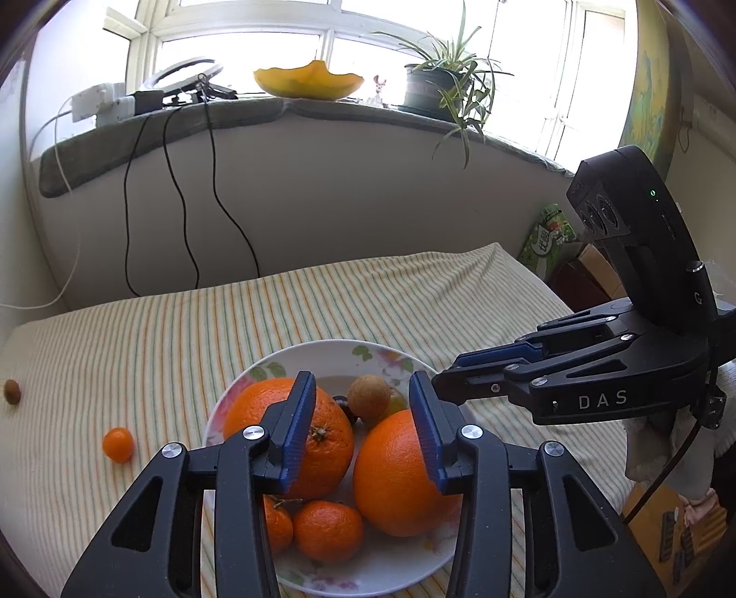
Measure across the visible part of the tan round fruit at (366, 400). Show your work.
Real size ≈ 2.9 cm
Edge pixels: (353, 414), (386, 381)
Apparent size = √((386 − 353)² + (414 − 381)²) = 47 px
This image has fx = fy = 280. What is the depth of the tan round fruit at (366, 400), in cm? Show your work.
Distance = focal length × real size / apparent size = 280 × 2.9 / 47 = 17.3 cm
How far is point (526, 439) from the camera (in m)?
0.194
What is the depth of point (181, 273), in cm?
38.8
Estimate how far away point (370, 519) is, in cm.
11.2
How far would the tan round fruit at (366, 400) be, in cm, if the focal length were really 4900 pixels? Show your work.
Distance = focal length × real size / apparent size = 4900 × 2.9 / 47 = 302.3 cm
